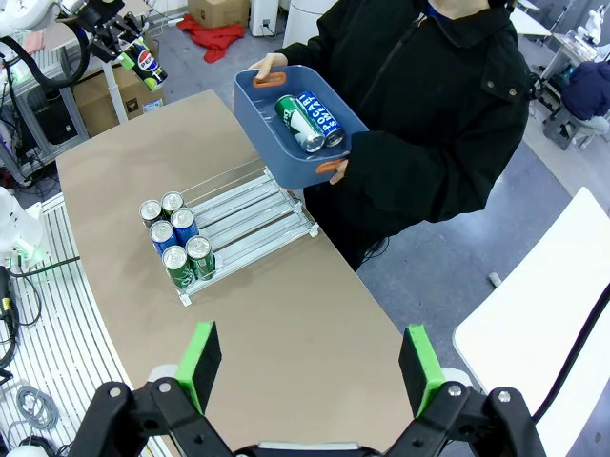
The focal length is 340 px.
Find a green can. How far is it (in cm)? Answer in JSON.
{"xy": [202, 259], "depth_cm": 67.6}
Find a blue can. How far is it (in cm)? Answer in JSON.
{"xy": [162, 233], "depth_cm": 67.3}
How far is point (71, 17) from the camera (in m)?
0.420
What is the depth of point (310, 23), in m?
2.228
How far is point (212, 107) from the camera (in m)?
1.061
